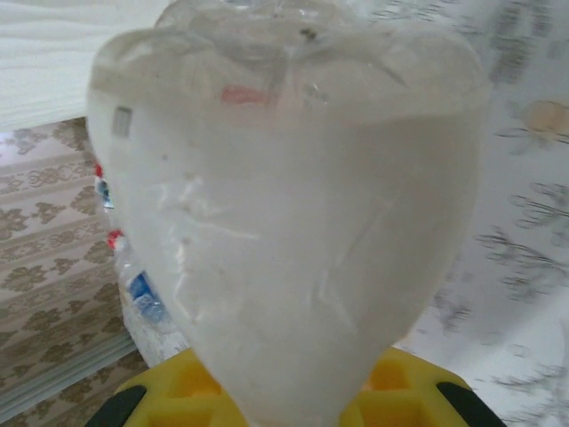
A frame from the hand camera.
the point at [15, 208] depth value	55 cm
deeper of the point at [208, 265] and the point at [23, 238]	the point at [23, 238]
the point at [153, 233] depth from viewpoint	7 cm
